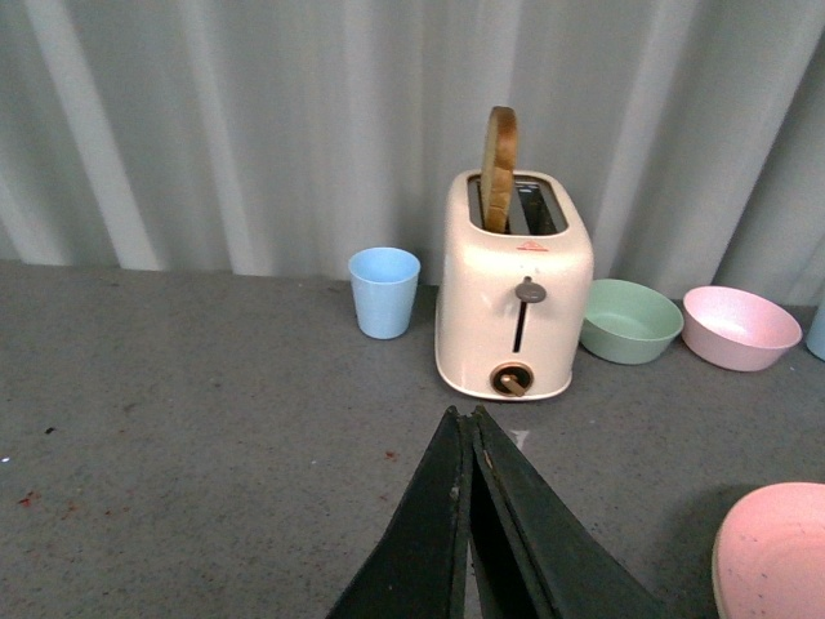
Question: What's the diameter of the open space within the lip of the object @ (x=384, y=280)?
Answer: 76 mm.

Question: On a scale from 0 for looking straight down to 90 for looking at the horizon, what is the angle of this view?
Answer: 57 degrees.

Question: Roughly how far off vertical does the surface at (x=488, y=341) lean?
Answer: 1 degree.

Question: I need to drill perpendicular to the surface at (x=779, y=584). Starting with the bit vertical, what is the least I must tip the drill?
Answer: 5 degrees.

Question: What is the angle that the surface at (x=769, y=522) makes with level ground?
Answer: 45 degrees.

